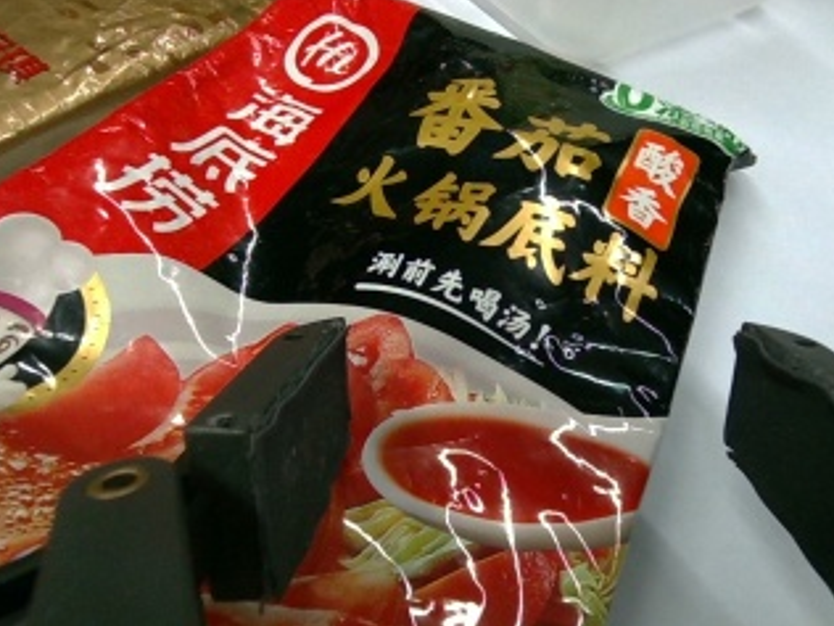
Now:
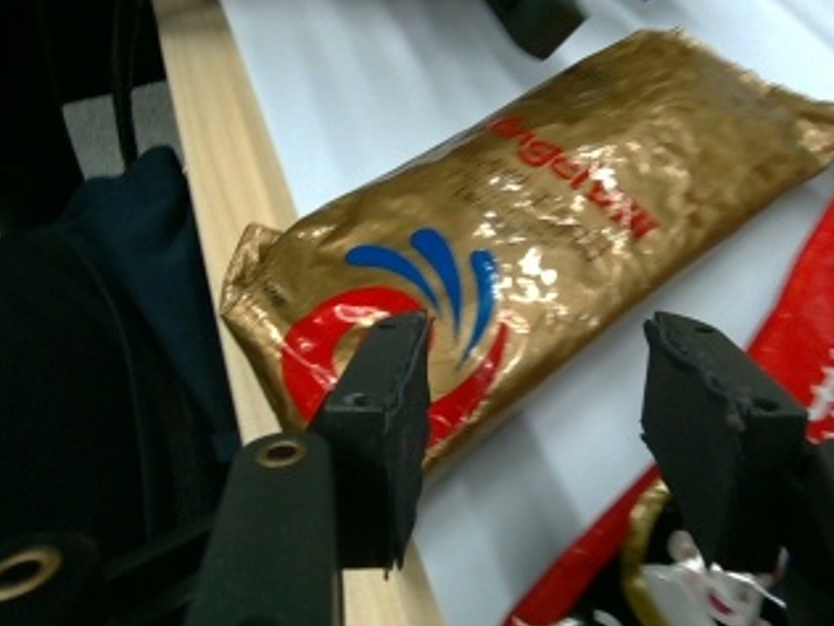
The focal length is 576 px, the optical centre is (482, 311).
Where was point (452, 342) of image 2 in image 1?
out of view
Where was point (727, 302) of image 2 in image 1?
hidden
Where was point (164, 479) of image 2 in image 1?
out of view
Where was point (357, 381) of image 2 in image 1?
on the gripper
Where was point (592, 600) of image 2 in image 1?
out of view
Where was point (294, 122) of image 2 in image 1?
out of view
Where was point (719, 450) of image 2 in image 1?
on the gripper
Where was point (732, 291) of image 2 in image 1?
hidden
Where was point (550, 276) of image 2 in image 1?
out of view
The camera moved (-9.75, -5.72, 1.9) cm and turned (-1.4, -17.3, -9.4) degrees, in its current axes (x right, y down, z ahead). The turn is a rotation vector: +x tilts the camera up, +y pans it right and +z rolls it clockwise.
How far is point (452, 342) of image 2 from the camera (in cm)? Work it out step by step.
In image 1: out of view, so can't triangulate
Depth by eye ≈ 13.3 cm
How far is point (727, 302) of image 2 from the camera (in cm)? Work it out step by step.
In image 1: hidden, so can't triangulate
Depth by eye ≈ 16.6 cm
